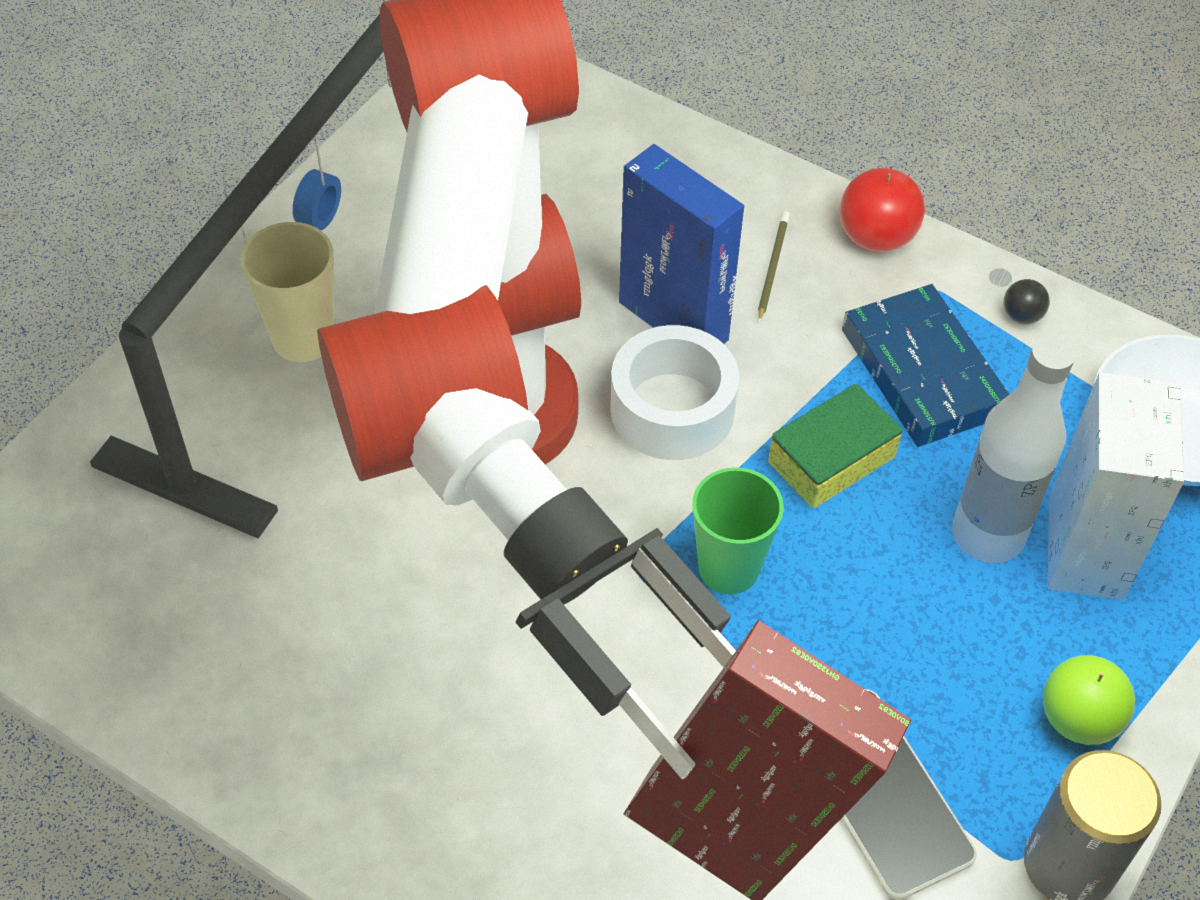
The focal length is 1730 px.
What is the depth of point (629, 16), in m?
2.772
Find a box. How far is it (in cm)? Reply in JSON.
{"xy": [768, 763], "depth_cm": 94.4}
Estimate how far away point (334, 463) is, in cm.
143.0
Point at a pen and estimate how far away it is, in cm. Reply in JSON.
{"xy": [773, 264], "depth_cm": 155.4}
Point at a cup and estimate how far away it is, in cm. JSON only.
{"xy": [734, 517], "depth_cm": 136.1}
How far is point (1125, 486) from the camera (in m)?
1.244
